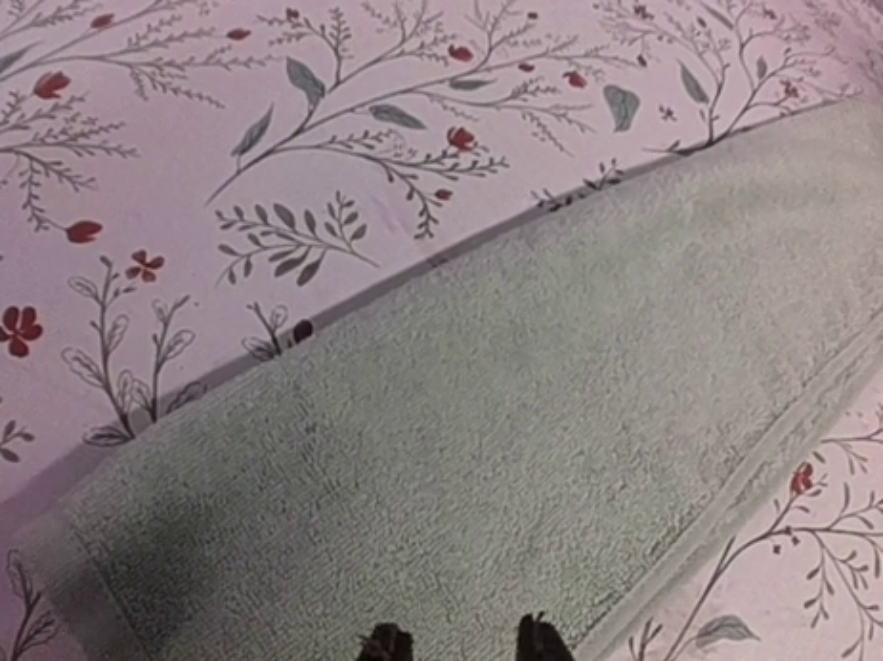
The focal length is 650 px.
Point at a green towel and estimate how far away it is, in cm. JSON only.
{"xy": [536, 432], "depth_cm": 19.7}
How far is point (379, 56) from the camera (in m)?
0.259
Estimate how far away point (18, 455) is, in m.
0.152
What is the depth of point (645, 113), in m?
0.292
